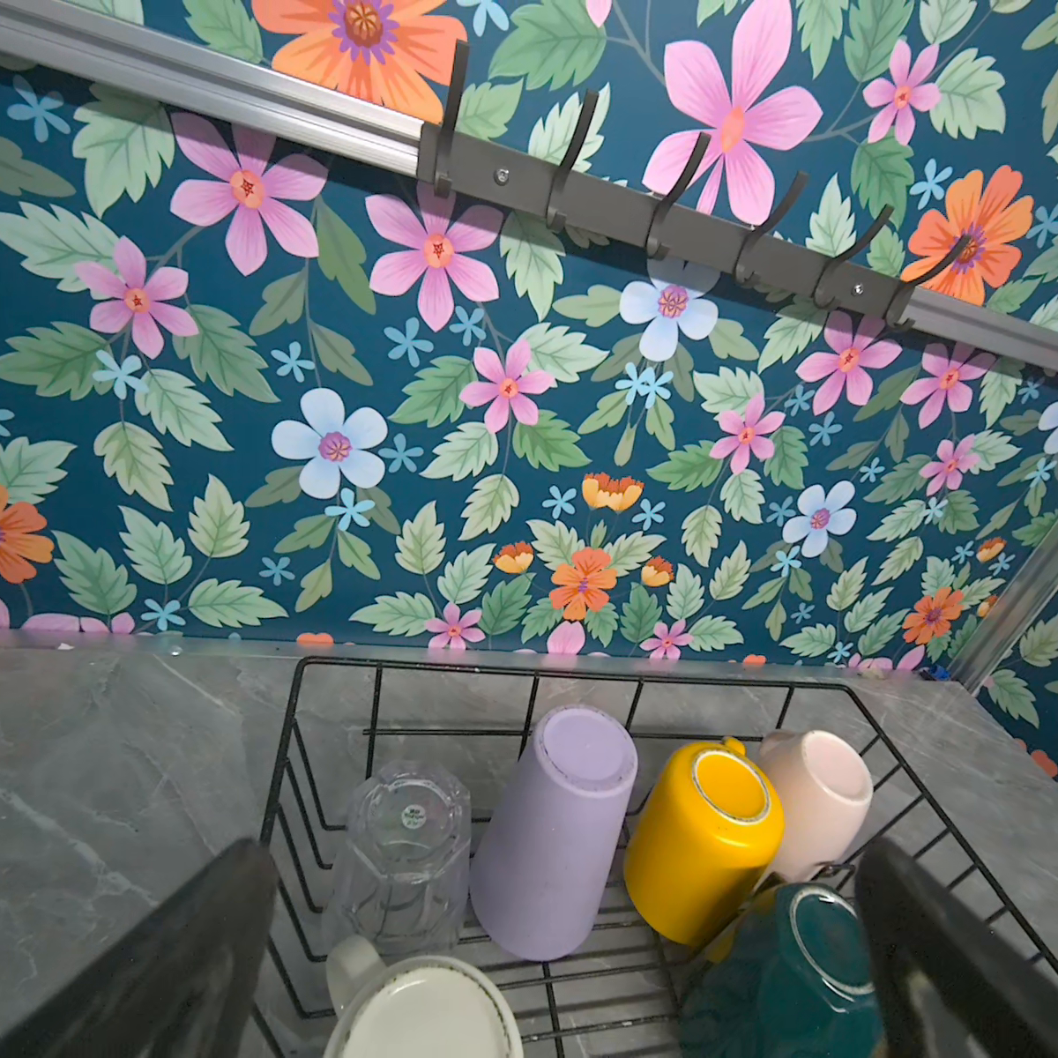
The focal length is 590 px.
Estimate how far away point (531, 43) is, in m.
0.38
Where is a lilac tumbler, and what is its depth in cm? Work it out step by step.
Pixel: (550, 839)
Endpoints: (512, 954), (594, 710)
Size in the image = sqrt((594 - 512)**2 + (954 - 710)**2) = 257 px
Physical size ~ 14.6 cm
Distance from the camera = focal length * physical size / size in the image = 590 * 14.6 / 257 = 33.5 cm
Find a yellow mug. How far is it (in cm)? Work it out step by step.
Pixel: (709, 831)
Endpoints: (651, 926), (749, 761)
Size in the image = sqrt((749 - 651)**2 + (926 - 761)**2) = 192 px
Physical size ~ 11.9 cm
Distance from the camera = focal length * physical size / size in the image = 590 * 11.9 / 192 = 36.6 cm
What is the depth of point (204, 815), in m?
0.40
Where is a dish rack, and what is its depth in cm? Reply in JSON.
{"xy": [597, 1001], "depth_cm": 37.3}
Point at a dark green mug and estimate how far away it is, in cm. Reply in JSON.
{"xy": [786, 997], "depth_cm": 28.0}
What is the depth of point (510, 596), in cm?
60.2
